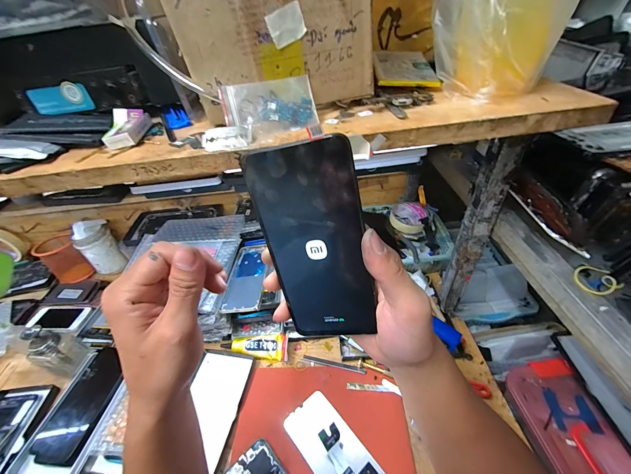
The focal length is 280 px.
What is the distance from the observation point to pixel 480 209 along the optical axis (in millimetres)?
380

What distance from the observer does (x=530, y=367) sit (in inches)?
18.57

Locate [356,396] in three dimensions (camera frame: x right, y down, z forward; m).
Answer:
(0.064, 0.251, 0.436)

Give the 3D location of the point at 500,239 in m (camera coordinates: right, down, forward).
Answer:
(0.262, 0.004, 0.391)

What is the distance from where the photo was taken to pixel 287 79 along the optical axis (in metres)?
0.253

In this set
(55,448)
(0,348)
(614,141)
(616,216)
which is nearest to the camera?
(616,216)

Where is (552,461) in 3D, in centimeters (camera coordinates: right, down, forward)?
(33.2, 31.4, 38.8)

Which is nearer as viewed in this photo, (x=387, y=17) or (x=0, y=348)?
(x=387, y=17)

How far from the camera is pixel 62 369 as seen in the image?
50.3 cm

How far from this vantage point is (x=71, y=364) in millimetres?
508

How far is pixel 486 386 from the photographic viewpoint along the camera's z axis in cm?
42.9

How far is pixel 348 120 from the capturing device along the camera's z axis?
0.260 metres

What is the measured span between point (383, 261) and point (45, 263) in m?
0.901

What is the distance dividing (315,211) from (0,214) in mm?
752

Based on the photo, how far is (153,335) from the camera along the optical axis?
188 millimetres

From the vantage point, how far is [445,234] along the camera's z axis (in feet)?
1.970

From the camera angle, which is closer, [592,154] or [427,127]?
[427,127]

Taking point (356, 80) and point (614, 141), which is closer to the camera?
point (356, 80)

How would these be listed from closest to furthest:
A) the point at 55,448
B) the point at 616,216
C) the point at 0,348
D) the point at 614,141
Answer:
1. the point at 616,216
2. the point at 614,141
3. the point at 55,448
4. the point at 0,348

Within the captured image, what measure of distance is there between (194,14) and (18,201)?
0.622 m

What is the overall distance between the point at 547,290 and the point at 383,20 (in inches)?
15.02

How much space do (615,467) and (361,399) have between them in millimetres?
331

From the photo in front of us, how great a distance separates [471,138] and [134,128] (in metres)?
0.309
